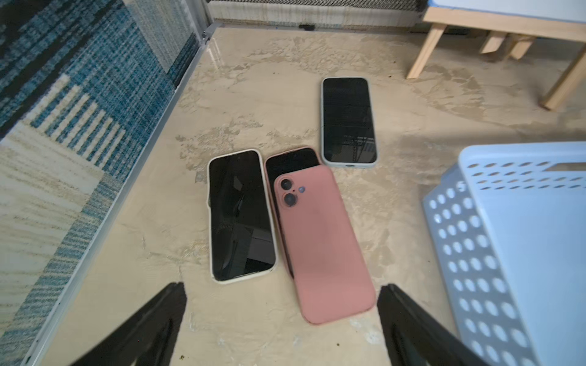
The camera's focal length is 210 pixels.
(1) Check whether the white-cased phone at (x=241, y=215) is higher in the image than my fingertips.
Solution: Yes.
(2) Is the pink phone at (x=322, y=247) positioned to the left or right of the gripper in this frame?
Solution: Right.
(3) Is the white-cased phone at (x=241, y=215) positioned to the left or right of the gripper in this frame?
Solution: Left.
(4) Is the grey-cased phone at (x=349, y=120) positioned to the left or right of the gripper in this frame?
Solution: Right.
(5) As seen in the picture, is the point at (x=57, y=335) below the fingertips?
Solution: Yes.
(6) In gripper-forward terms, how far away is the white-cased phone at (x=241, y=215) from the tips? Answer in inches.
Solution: 5.5 in.
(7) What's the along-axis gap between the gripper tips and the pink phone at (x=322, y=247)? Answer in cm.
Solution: 10.0 cm.
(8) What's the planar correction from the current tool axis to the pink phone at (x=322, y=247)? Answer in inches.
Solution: 1.6 in to the right, then 2.8 in down.
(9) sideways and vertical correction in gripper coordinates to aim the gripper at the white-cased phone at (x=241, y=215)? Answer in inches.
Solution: 2.0 in to the left, then 2.4 in down.
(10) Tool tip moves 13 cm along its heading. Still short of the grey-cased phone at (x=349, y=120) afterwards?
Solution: Yes.
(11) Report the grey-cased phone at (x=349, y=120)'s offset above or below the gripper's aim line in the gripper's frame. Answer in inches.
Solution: 1.0 in up.
